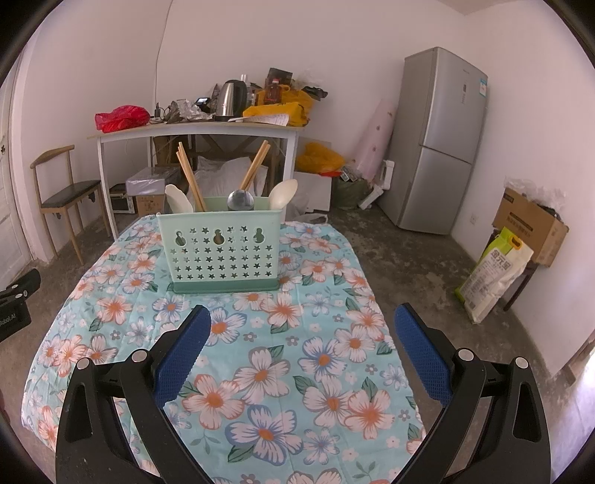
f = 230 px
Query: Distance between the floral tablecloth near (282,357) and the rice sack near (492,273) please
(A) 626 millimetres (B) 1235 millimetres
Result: (B)
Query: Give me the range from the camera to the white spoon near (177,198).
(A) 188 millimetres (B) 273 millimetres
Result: (B)
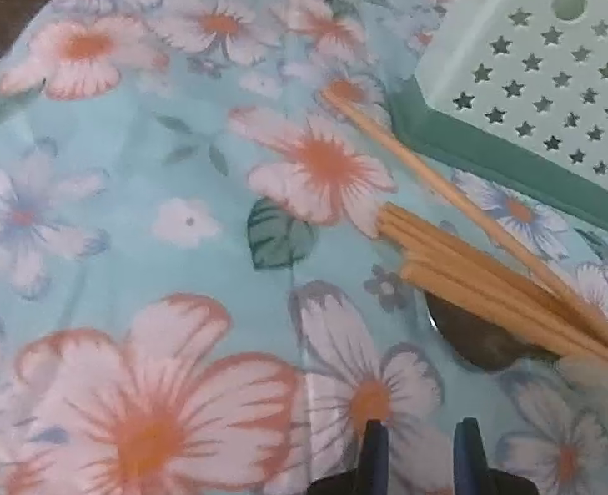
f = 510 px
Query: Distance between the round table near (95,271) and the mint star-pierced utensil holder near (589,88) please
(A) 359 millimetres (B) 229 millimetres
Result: (B)
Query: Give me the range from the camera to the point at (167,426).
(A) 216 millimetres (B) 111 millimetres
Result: (B)
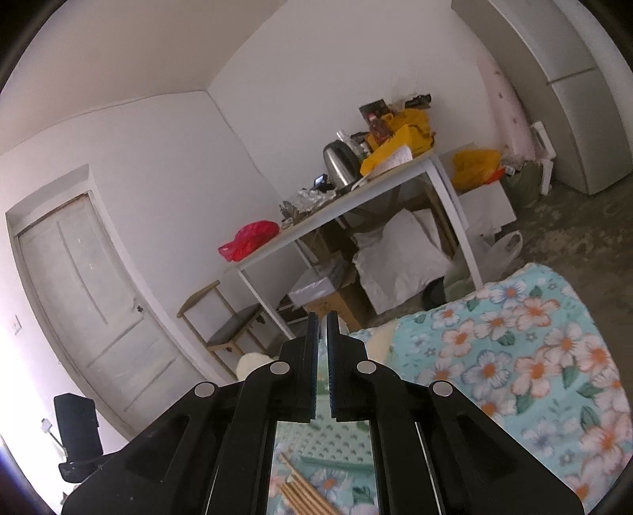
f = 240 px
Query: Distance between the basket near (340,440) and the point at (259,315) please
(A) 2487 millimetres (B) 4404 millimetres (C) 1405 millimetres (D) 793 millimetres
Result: (C)
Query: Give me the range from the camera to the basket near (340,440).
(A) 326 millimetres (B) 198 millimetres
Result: (B)
